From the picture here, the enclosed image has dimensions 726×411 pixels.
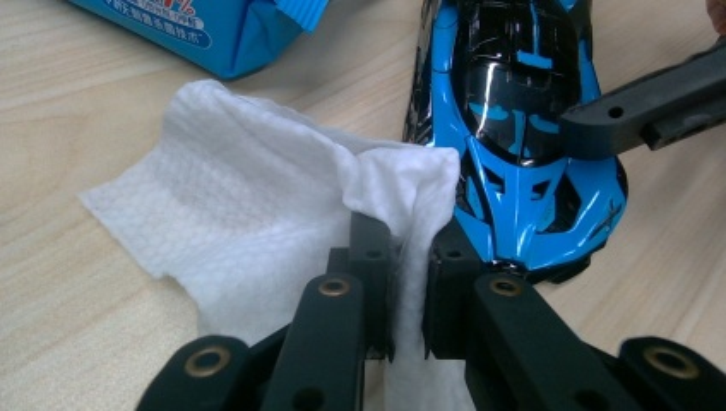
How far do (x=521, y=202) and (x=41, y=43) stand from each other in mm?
168

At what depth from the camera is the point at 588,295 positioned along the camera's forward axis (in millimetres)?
120

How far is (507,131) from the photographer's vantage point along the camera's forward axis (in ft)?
0.374

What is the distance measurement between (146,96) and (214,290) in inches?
3.14

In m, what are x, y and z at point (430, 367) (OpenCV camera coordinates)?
(0.015, 0.035, 0.081)

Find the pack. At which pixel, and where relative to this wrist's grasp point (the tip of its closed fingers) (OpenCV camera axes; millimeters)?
[206, 26], offset (-58, -62, -1)

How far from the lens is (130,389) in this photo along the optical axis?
0.290 ft

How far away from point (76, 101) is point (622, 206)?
174 mm

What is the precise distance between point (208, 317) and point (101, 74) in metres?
0.098

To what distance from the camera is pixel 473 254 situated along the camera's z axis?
6.8 centimetres

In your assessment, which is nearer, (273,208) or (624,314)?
(273,208)

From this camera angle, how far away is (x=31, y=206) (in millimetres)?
103

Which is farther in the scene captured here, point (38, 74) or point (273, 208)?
point (38, 74)

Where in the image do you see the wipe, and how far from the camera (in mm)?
[249,213], 94 mm

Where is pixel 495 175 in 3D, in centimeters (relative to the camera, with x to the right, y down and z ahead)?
(3.9, -0.9, 10.8)

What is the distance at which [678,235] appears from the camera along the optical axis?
13.8 cm

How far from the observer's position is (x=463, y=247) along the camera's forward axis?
71 mm

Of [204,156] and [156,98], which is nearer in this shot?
[204,156]

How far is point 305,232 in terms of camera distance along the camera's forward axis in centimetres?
9.1
